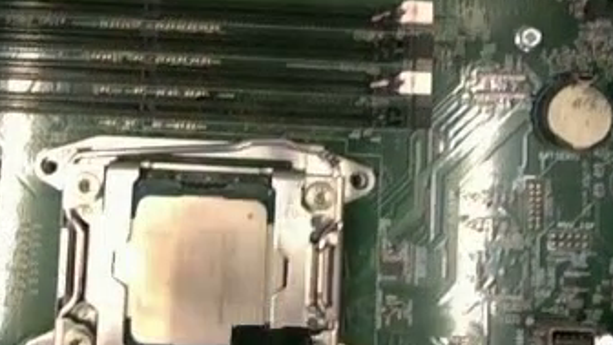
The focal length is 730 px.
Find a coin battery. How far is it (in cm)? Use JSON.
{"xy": [575, 114], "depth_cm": 21.8}
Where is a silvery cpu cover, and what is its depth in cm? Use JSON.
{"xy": [194, 165], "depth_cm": 21.5}
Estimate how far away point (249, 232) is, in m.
0.211
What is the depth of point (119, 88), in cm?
22.1
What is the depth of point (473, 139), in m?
0.223
